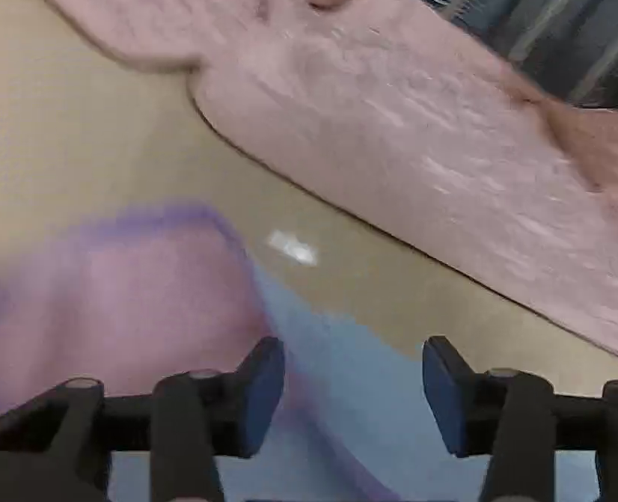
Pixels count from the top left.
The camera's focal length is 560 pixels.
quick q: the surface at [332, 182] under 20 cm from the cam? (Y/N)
N.

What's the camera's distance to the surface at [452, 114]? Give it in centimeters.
56.2 cm.

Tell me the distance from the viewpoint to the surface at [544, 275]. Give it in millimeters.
395 mm.

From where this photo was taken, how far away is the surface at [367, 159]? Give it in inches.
14.4 in.

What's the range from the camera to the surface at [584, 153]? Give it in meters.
0.712 m.

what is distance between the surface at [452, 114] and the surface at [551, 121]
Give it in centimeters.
27.6 cm.

